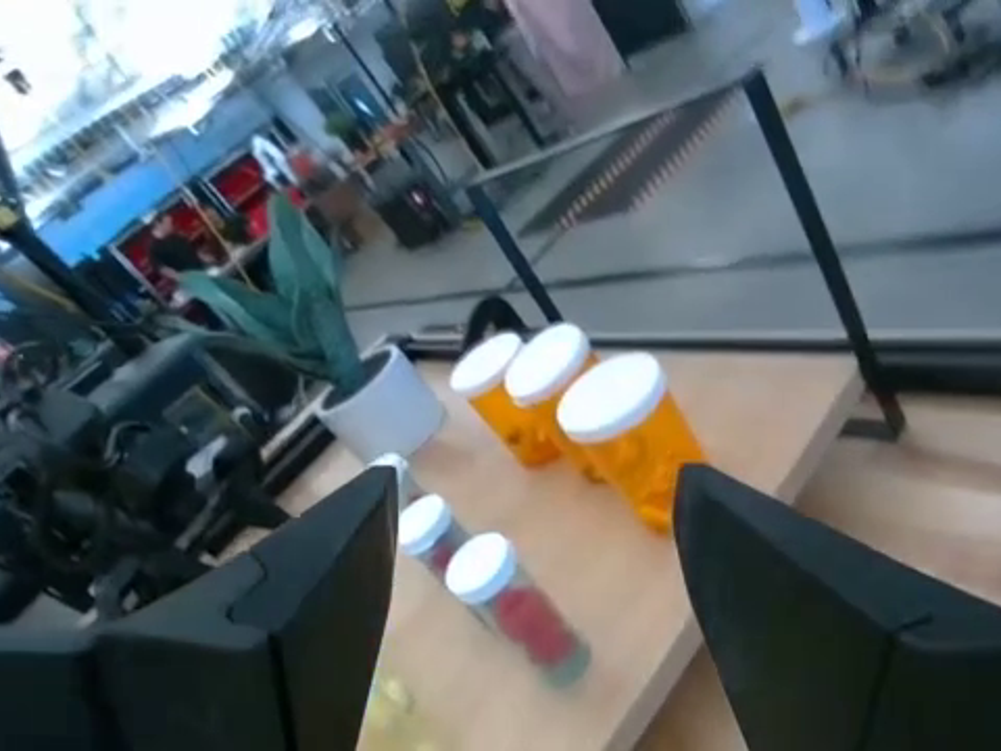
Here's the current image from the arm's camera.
Input: the round white cap at column 482, row 564 how wide
Roughly is fine. Tell me briefly.
Output: About 27 millimeters, judging by the image.
